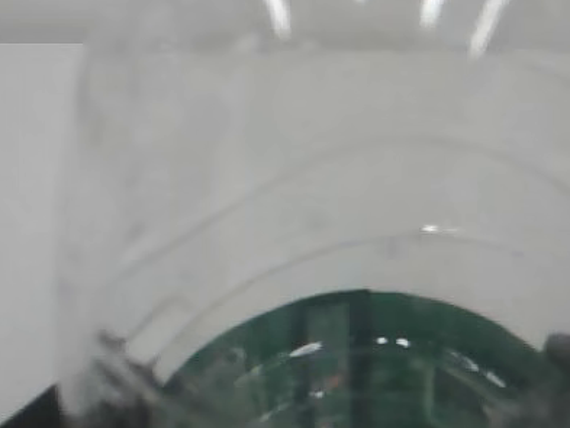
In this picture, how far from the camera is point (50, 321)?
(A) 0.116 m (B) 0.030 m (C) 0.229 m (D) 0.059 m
C

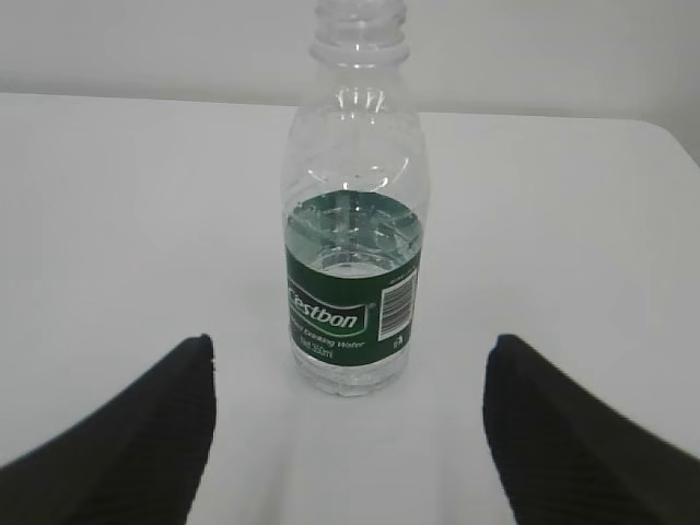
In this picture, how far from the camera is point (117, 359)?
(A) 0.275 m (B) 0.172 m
A

